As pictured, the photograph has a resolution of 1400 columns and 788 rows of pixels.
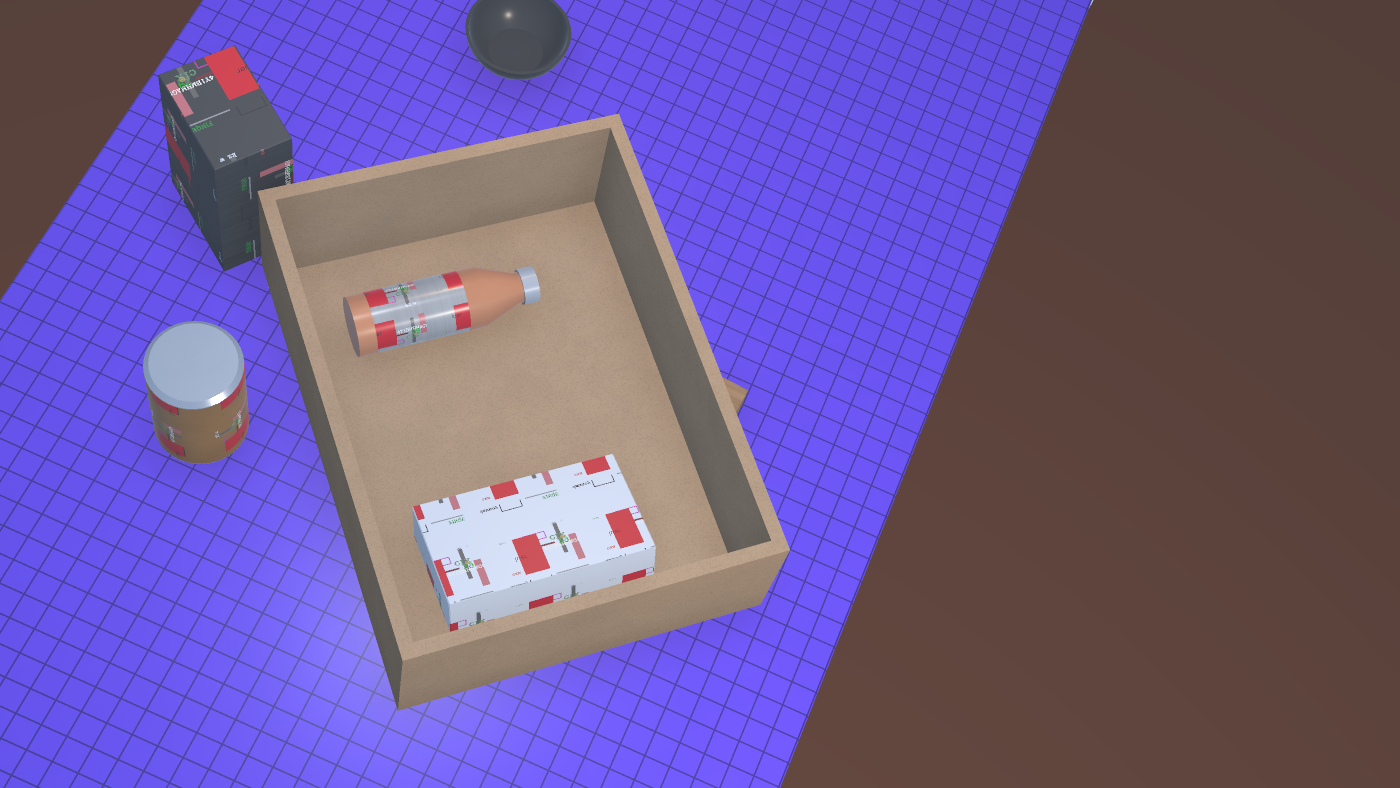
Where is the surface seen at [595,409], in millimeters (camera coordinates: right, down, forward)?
(-86, 13, 1689)

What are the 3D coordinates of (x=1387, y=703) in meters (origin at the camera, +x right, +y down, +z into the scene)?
(0.918, 0.413, 2.729)

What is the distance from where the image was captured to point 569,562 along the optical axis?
1.56 metres

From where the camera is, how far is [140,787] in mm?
1500

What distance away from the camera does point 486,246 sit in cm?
174.0

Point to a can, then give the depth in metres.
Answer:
[197, 391], 1.524 metres

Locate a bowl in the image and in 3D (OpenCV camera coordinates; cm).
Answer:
(518, 36), at (-16.3, -32.1, 183.7)

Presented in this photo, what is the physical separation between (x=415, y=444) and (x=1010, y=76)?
673mm

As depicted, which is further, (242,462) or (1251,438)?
(1251,438)

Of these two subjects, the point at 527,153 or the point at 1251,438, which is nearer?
the point at 527,153

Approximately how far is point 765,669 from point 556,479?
8.80 inches

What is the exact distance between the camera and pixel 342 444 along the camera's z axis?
59.59 inches

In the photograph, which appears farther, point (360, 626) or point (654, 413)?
point (654, 413)

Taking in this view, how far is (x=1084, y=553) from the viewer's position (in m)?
2.75

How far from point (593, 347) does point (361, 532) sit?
0.999 feet

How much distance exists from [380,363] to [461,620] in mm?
247

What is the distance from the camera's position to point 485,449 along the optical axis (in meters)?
1.66

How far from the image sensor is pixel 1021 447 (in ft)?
9.22

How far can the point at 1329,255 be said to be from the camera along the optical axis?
9.955 feet
